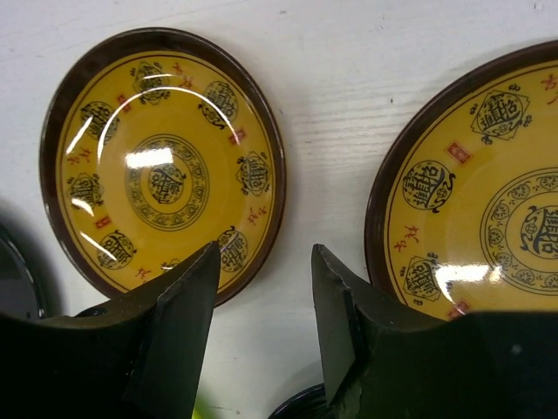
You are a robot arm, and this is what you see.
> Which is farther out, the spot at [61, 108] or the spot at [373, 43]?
spot at [61, 108]
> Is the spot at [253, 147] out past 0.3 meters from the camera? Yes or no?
No
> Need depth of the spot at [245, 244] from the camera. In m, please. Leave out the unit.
0.177
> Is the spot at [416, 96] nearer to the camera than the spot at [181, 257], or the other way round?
spot at [416, 96]
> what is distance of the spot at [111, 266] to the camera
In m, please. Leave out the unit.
0.203
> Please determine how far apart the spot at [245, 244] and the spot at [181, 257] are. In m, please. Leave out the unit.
0.042
